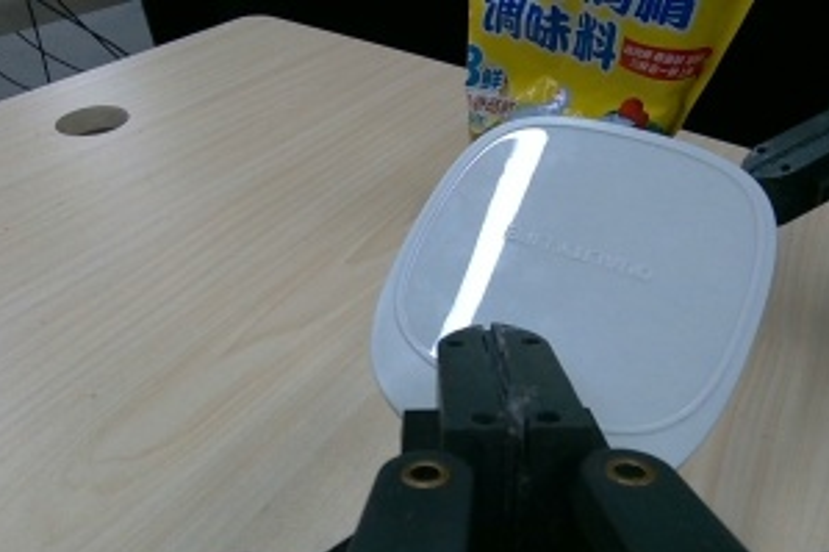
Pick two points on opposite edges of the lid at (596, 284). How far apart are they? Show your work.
Actual size: about 8.6 cm
Endpoints: (403, 247), (757, 316)
Size in the image = sqrt((757 - 403)^2 + (316 - 247)^2) = 361 px
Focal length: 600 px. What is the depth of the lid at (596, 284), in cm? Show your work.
Distance = focal length * actual size / size in the image = 600 * 8.6 / 361 = 14.3 cm
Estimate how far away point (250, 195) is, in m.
0.38
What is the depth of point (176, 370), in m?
0.27
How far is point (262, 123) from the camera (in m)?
0.45
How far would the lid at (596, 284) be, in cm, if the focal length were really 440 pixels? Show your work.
Distance = focal length * actual size / size in the image = 440 * 8.6 / 361 = 10.5 cm
